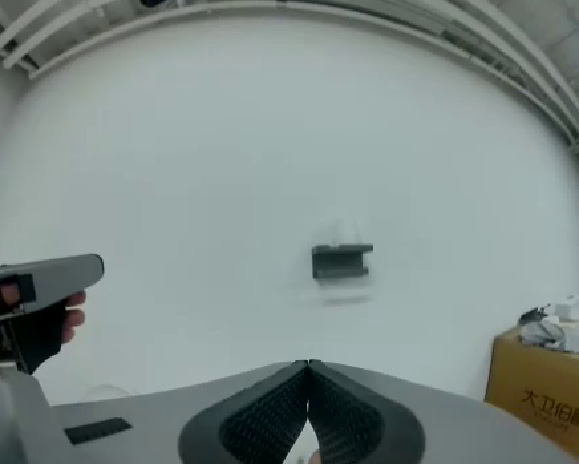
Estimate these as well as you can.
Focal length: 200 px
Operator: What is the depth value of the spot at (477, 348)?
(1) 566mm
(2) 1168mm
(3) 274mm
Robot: (1)
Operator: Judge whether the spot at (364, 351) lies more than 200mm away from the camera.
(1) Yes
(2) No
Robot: (1)
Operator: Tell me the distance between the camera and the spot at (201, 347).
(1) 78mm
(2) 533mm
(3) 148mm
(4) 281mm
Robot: (2)
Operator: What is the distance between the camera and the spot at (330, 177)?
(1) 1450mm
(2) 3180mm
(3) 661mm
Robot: (3)
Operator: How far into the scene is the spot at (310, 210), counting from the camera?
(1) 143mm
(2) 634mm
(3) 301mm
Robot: (2)
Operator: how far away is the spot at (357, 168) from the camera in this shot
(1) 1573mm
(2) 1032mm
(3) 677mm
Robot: (3)
